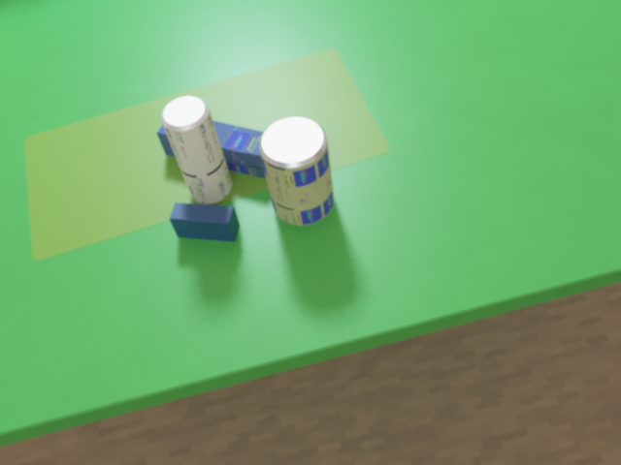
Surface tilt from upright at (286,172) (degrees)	1 degree
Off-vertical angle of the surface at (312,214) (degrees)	0 degrees
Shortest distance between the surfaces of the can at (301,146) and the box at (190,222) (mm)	44 millimetres
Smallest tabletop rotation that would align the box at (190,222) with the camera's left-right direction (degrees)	9 degrees
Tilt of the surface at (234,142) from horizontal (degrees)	0 degrees
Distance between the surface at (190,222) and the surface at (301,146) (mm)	158 millimetres
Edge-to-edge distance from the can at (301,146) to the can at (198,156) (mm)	56 millimetres
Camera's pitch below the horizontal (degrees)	54 degrees
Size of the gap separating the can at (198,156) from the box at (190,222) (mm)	25 millimetres
